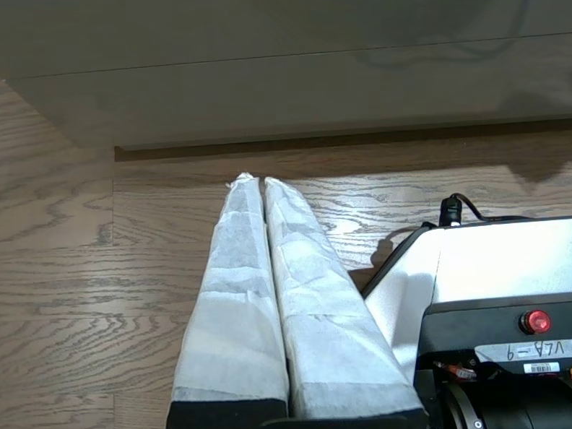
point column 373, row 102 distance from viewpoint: 73.3 centimeters
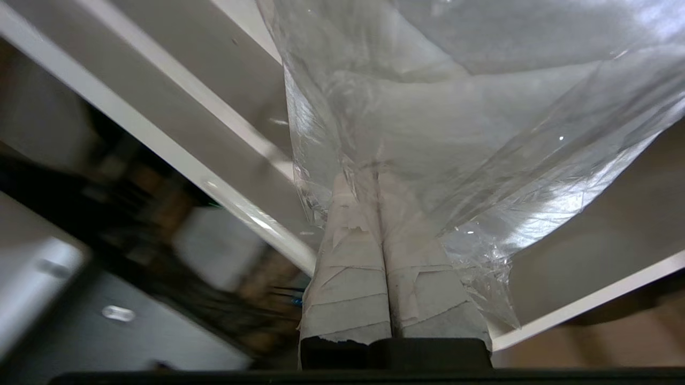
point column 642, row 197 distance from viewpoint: 33.6 centimeters
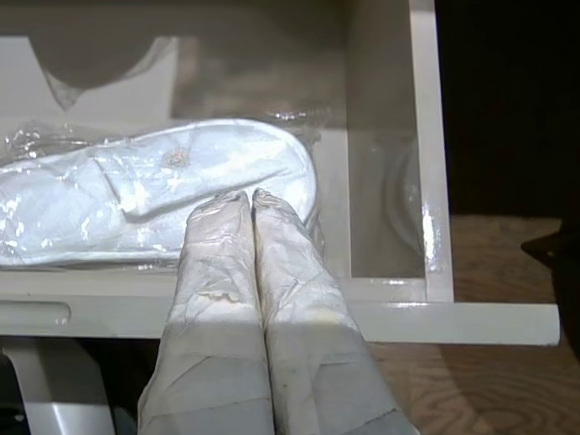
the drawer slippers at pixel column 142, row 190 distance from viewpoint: 40.2 centimeters
